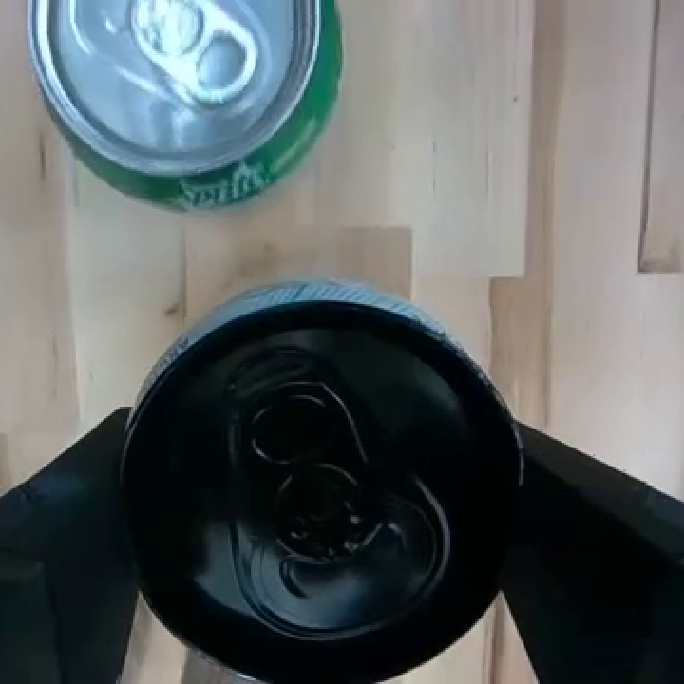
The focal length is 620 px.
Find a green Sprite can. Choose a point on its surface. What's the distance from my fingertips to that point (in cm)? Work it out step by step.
Where the fingertips would meet: pixel (328, 440), depth: about 10.9 cm
Green Sprite can: pixel (190, 84), depth: about 11.6 cm
Forward = object depth - fingertip depth = 11.6 - 10.9 = 0.7 cm
Right of the fingertips: about -2.5 cm
Down from the fingertips: about -6.6 cm
Total distance = sqrt(forward^2 + right^2 + down^2) = sqrt(0.7^2 + (-2.5)^2 + (-6.6)^2) = 7.1 cm
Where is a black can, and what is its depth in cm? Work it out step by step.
Position in the image: (322, 464)
Edge pixels: (122, 481), (519, 481)
Apparent size = 519 - 122 = 397 px
Actual size: about 5.6 cm
Depth = focal length * actual size / apparent size = 620 * 5.6 / 397 = 8.7 cm
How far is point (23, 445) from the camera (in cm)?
25.2
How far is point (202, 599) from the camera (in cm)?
8.2
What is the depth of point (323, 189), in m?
0.23
